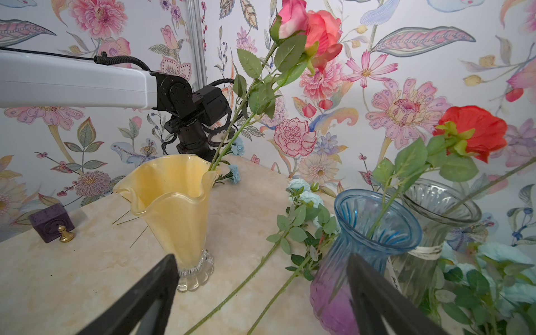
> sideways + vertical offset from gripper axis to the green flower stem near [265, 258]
It's 0.2 in to the right and 11.4 in down in the gripper's frame.
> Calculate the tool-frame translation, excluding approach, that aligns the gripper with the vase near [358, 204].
To line the gripper up with the vase near [358, 204] in its own frame, it should move 5.6 in to the right and 3.6 in down.
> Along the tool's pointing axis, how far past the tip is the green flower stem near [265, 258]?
Estimated 8.9 in.
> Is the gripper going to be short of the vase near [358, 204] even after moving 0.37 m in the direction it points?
No.
